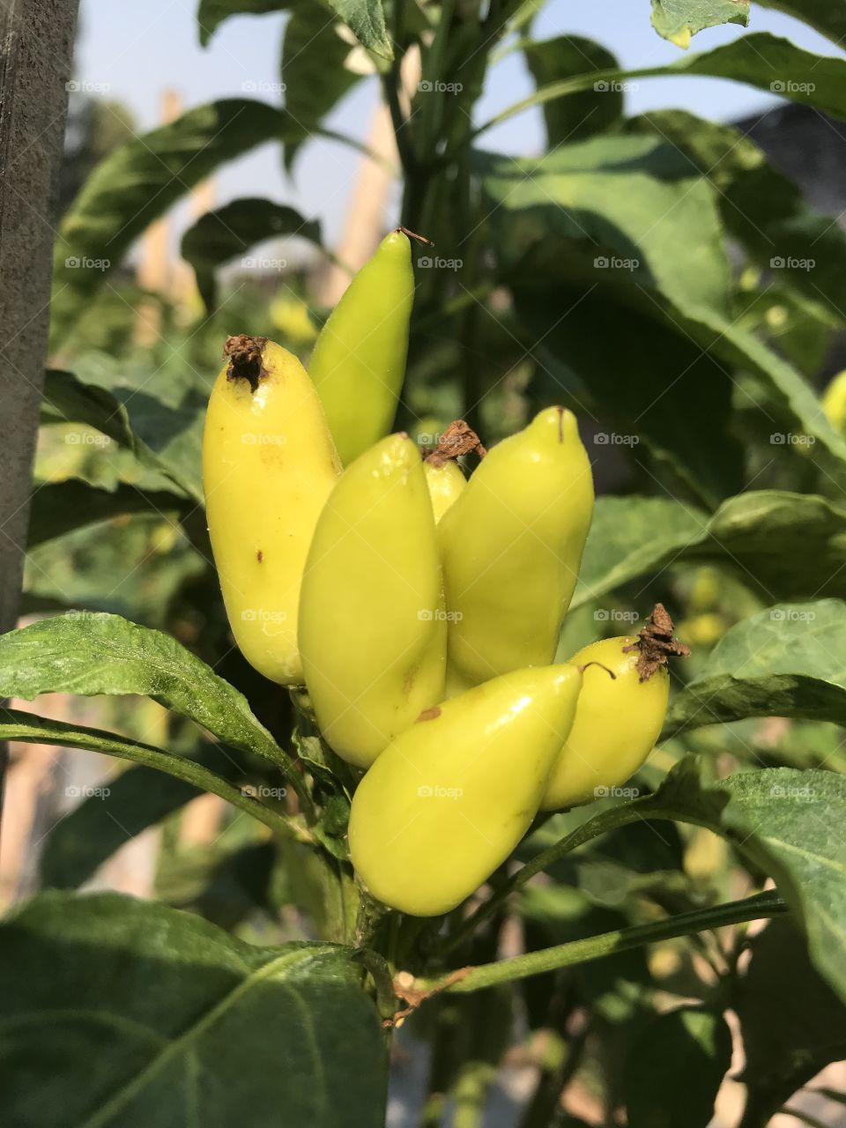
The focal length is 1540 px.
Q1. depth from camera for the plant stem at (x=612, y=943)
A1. 19.5 cm or so.

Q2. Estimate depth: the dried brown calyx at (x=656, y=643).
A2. About 18.3 cm.

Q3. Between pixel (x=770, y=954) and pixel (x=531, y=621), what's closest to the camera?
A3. Closer: pixel (x=531, y=621)

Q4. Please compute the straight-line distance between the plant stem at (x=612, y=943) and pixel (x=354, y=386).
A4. About 7.8 cm, straight-line.

